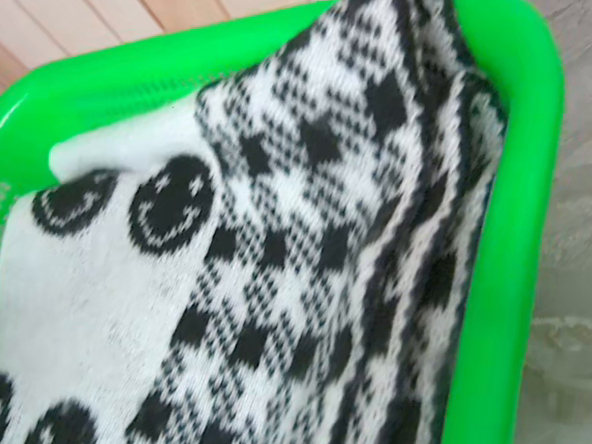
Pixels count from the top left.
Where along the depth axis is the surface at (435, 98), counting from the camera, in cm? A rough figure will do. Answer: 21 cm.
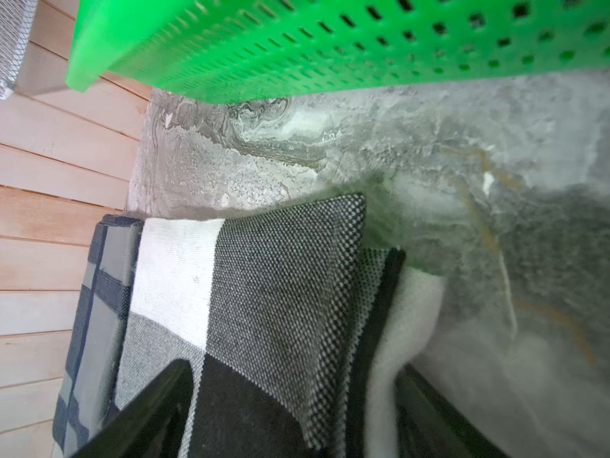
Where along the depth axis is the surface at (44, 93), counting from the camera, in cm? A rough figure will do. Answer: 33 cm.
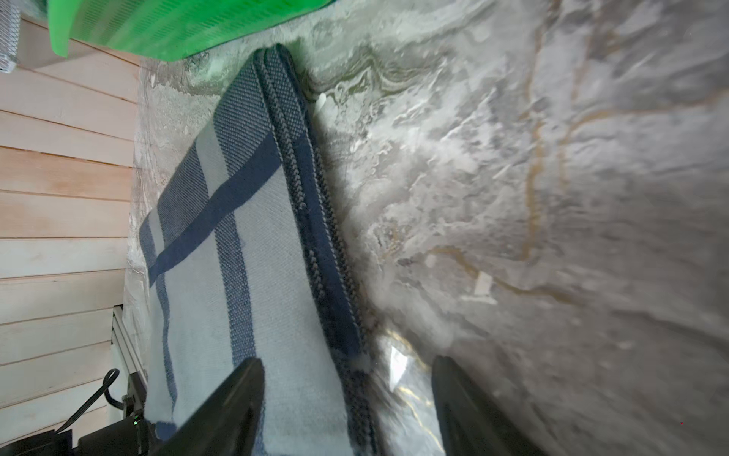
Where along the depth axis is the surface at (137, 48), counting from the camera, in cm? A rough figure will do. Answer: 23 cm.
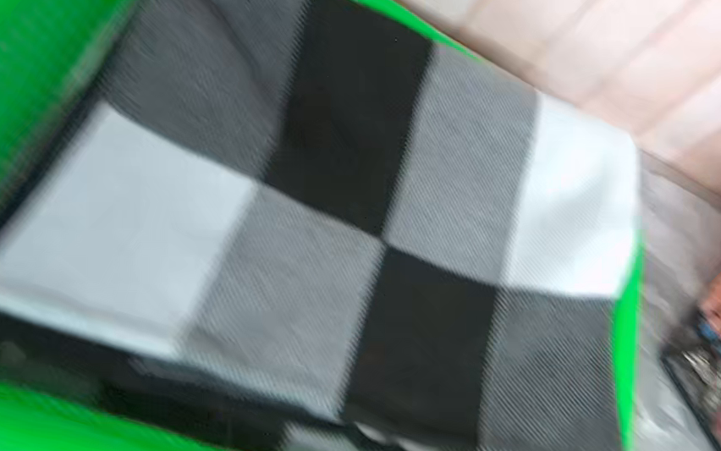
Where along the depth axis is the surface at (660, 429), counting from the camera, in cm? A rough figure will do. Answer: 43 cm.
